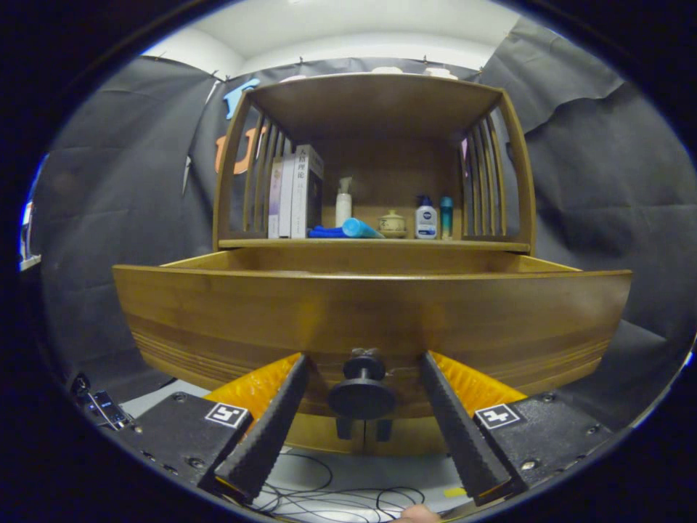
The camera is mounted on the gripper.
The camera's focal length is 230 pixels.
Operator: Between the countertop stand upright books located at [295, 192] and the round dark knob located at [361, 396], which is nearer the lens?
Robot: the round dark knob
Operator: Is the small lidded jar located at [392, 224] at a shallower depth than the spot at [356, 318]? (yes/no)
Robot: no
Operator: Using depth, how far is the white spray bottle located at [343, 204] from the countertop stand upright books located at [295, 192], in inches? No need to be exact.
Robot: 6 inches
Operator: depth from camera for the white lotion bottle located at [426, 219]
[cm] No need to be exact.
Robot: 61 centimetres
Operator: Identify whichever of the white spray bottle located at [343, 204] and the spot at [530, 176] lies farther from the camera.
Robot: the white spray bottle located at [343, 204]
